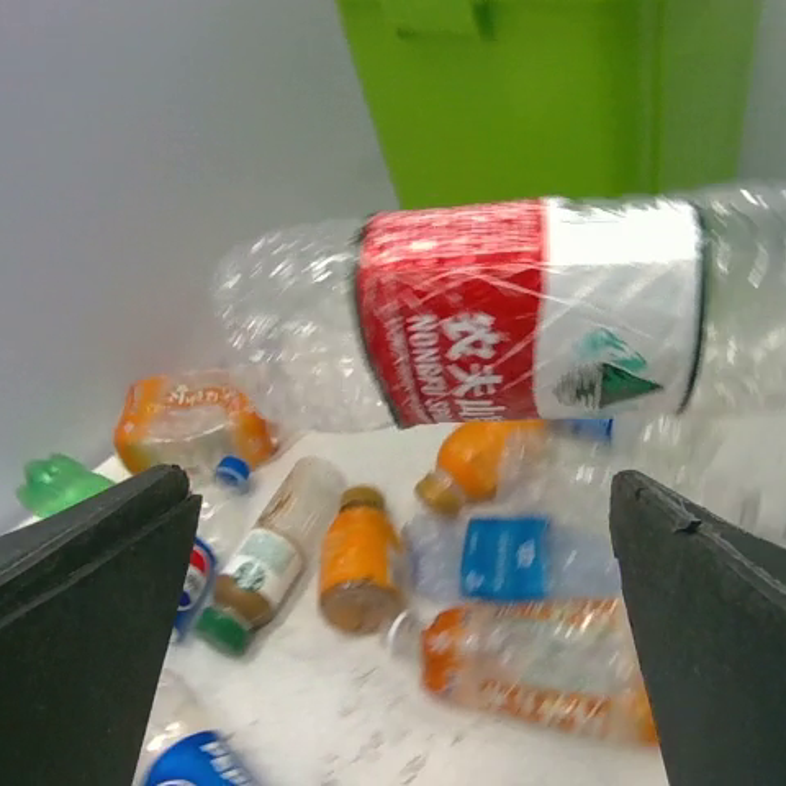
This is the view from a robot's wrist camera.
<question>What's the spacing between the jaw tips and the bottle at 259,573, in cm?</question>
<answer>Measured from the fingertips, the bottle at 259,573 is 42.8 centimetres away.</answer>
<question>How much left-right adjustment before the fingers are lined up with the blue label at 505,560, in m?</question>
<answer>The sideways correction needed to align the end effector with the blue label at 505,560 is 0.064 metres right.</answer>
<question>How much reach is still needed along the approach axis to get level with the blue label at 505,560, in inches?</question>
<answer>The gripper's remaining advance to be level with the blue label at 505,560 is 6.2 inches.</answer>
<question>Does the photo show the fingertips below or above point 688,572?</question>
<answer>In the photo, the fingertips are above point 688,572.</answer>
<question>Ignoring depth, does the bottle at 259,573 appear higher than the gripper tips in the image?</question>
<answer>No.</answer>
